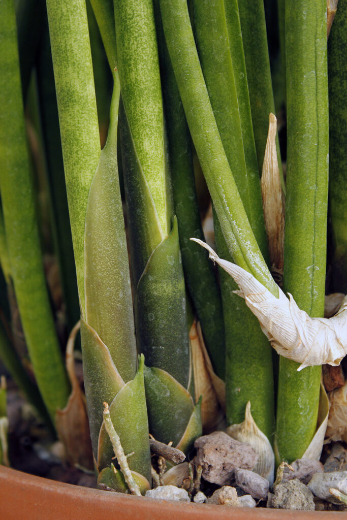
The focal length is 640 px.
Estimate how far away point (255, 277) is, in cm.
22.8
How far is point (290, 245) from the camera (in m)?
0.237
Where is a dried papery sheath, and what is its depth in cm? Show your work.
Position in the image: (273, 199)
Edges: (269, 115), (277, 269)
Apparent size = sqrt((277 - 269)^2 + (269 - 115)^2) = 154 px
Actual size ≈ 6.2 cm
Depth = focal length * actual size / apparent size = 640 * 6.2 / 154 = 25.8 cm
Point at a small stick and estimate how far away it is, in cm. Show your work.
Position in the image: (120, 452)
Edges: (104, 402), (139, 496)
Apparent size = sqrt((139 - 104)^2 + (496 - 402)^2) = 100 px
Actual size ≈ 3.7 cm
Depth = focal length * actual size / apparent size = 640 * 3.7 / 100 = 23.7 cm
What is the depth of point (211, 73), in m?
0.238
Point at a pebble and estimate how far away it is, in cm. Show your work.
Position in the image: (222, 456)
Edges: (196, 454), (257, 459)
Apparent size = sqrt((257 - 196)^2 + (459 - 454)^2) = 61 px
Actual size ≈ 2.3 cm
Depth = focal length * actual size / apparent size = 640 * 2.3 / 61 = 24.1 cm
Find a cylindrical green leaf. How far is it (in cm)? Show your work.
Position in the image: (189, 215)
Edges: (155, 4), (220, 376)
Apparent size = sqrt((220 - 155)^2 + (376 - 4)^2) = 378 px
Actual size ≈ 15.3 cm
Depth = focal length * actual size / apparent size = 640 * 15.3 / 378 = 25.9 cm
